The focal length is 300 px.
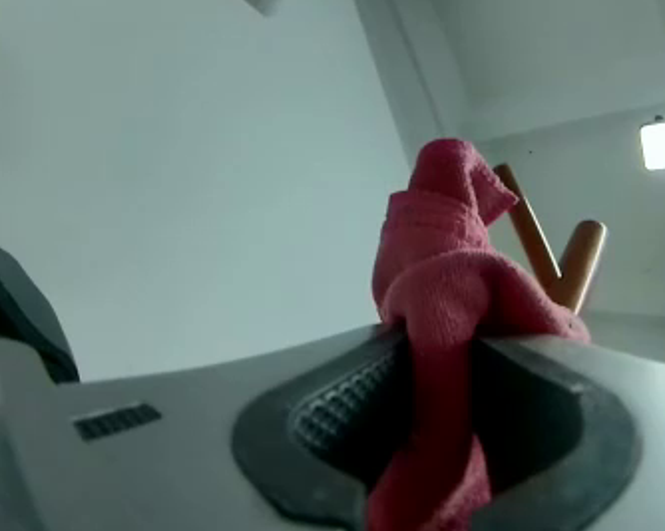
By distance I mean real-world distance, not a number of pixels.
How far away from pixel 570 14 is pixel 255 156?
146.9 cm

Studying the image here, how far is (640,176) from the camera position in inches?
34.61

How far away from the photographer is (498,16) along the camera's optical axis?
97.3cm

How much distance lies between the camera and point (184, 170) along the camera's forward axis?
0.88 metres

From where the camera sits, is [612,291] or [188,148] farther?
[612,291]

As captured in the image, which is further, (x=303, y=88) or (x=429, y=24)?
(x=429, y=24)

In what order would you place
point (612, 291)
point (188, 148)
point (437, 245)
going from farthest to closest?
point (612, 291)
point (188, 148)
point (437, 245)

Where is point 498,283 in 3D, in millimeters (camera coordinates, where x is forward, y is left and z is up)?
(90, -53, -8)

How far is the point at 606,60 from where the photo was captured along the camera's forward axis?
700 millimetres

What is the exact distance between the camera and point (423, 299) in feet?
0.32

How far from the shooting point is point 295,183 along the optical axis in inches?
42.33

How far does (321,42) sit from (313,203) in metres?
0.69

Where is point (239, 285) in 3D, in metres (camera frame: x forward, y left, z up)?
(1.012, 0.292, -0.067)

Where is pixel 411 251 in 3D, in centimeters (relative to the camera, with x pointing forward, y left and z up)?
(10.9, -2.8, 0.4)

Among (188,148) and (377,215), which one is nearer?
(188,148)

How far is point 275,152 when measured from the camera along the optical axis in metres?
1.02

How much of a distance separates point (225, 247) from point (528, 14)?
1.63 meters

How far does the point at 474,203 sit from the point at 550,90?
1.52 meters

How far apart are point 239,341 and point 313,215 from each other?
0.49 metres

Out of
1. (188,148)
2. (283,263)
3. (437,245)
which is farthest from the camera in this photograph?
(283,263)

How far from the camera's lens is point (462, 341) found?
0.09 meters

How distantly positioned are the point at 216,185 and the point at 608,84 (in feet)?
5.33

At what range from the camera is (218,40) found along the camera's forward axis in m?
0.85
